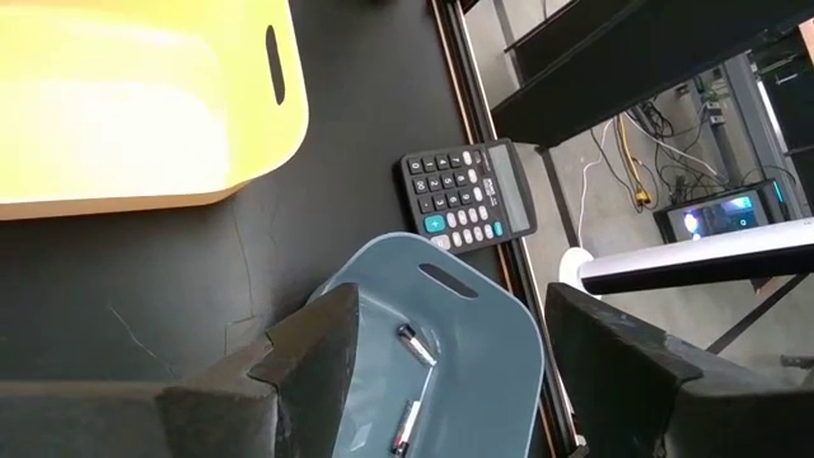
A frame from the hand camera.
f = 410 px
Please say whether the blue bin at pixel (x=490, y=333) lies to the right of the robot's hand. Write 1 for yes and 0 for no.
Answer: 1
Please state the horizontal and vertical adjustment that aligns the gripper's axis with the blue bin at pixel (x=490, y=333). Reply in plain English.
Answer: To center the blue bin at pixel (x=490, y=333) on the tool axis, the gripper moves 6.2cm right and 16.4cm down.
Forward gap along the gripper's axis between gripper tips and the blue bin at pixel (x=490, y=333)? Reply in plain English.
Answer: Along the gripper's pointing direction, the blue bin at pixel (x=490, y=333) lies ahead of the fingertips by 22.3cm.
